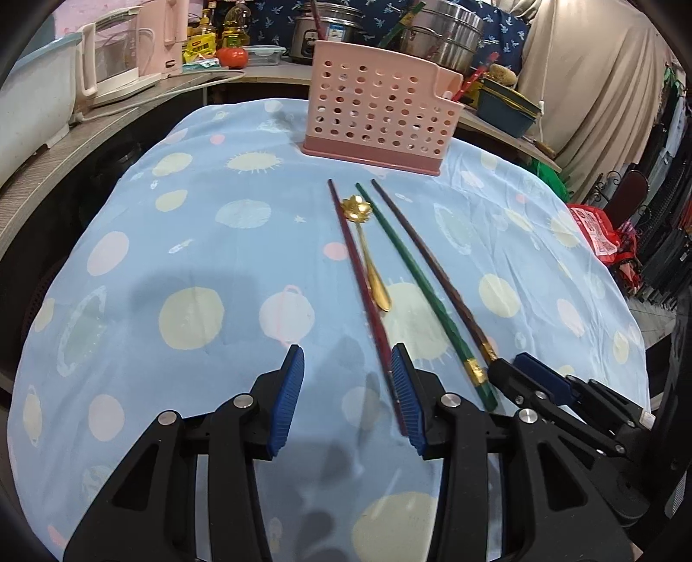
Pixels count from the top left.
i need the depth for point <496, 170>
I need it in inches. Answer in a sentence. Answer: Looking through the camera, point <496, 170> is about 14.6 inches away.
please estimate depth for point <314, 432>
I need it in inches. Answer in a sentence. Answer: Relative to the camera, point <314, 432> sits at a depth of 4.8 inches.
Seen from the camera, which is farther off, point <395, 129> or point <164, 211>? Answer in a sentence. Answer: Depth comparison of point <395, 129> and point <164, 211>: the farther is point <395, 129>.
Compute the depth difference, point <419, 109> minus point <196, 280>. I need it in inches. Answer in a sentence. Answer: The extra depth of point <419, 109> over point <196, 280> is 3.5 inches.
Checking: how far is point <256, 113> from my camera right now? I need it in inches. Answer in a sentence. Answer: The distance between the lens and point <256, 113> is 13.3 inches.
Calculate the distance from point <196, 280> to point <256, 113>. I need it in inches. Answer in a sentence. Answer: A straight line from point <196, 280> to point <256, 113> would be 12.4 inches long.
